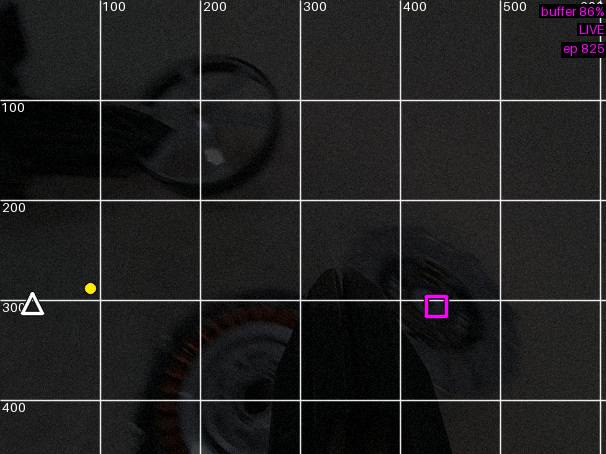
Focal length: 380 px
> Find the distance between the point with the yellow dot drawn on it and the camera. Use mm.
174 millimeters
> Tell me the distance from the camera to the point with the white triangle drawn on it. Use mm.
168 millimeters
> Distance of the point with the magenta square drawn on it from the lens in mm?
177 millimeters
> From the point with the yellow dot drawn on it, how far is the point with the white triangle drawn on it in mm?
25 millimeters
